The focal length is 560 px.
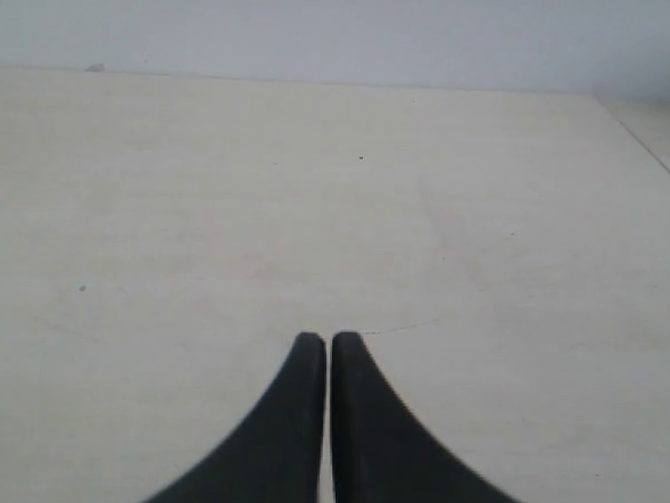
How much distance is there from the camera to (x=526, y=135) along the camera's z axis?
1.893ft

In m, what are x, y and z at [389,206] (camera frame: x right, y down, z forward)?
(0.045, -0.037, 0.462)

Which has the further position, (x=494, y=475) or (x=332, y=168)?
(x=332, y=168)

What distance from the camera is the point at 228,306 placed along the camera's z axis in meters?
0.36

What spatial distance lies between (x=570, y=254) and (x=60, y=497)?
359 millimetres

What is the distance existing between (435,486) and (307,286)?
0.32m

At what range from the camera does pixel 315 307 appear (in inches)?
14.38

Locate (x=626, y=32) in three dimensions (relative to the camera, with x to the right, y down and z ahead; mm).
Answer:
(321, -241, 610)

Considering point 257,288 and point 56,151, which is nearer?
point 257,288

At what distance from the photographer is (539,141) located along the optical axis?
56.9 cm

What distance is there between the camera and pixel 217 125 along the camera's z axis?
21.81 inches

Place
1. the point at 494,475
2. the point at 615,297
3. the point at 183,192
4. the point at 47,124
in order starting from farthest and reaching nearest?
the point at 47,124
the point at 183,192
the point at 615,297
the point at 494,475

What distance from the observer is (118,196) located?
45.2 centimetres

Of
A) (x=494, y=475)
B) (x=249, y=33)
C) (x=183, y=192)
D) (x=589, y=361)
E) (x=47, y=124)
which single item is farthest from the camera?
(x=249, y=33)

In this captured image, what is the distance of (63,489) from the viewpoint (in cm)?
26.7

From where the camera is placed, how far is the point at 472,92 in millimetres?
659

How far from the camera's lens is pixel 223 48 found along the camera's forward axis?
0.62 meters

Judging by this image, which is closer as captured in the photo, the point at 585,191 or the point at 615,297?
the point at 615,297

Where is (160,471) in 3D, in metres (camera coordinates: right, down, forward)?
(-0.083, 0.104, 0.276)

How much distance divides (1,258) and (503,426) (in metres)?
0.34

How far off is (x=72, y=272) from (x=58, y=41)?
1.205ft

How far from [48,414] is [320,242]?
204 mm

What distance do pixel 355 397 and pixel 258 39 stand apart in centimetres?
59.4
